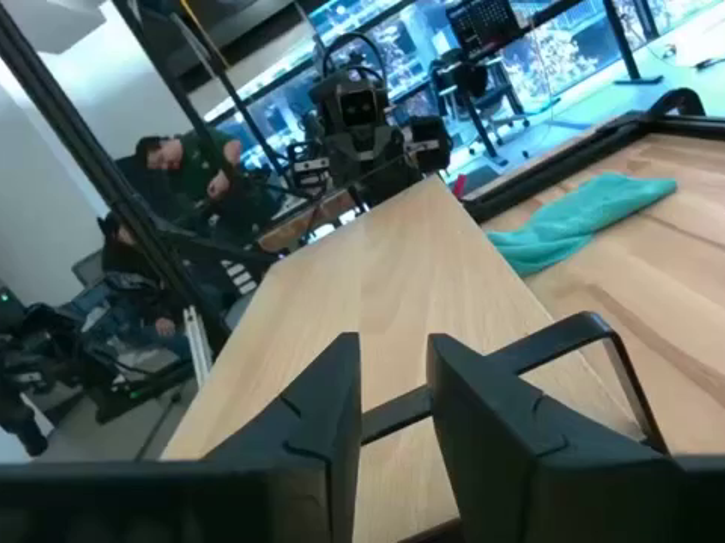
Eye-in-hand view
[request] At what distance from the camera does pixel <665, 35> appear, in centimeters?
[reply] 429.1
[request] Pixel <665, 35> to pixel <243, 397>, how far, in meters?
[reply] 5.321
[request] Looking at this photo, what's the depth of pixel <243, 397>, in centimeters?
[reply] 26.1
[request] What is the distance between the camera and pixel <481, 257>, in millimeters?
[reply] 255
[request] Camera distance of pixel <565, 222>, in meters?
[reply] 0.559
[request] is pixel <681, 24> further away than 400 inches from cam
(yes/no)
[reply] no
